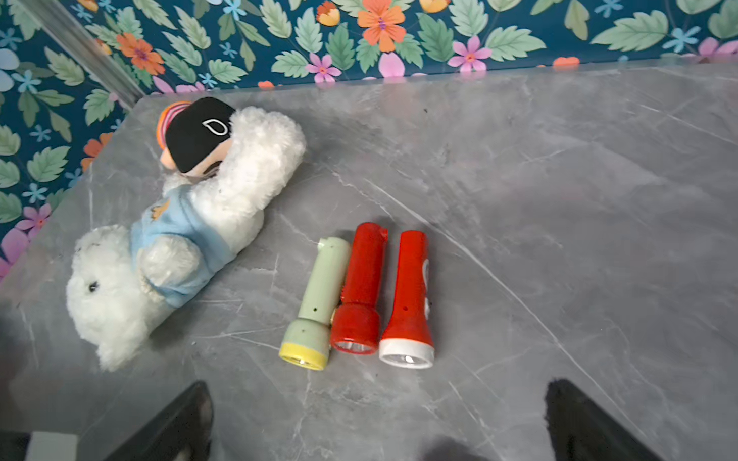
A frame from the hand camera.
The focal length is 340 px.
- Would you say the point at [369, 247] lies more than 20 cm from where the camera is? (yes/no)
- Yes
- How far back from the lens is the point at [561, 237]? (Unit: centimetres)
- Around 33.6 cm
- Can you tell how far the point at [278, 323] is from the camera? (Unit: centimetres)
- Around 37.7 cm
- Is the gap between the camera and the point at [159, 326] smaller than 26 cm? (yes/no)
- No
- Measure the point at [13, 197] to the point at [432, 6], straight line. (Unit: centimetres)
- Around 75.2 cm
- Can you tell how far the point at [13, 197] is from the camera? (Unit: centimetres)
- Around 59.1 cm
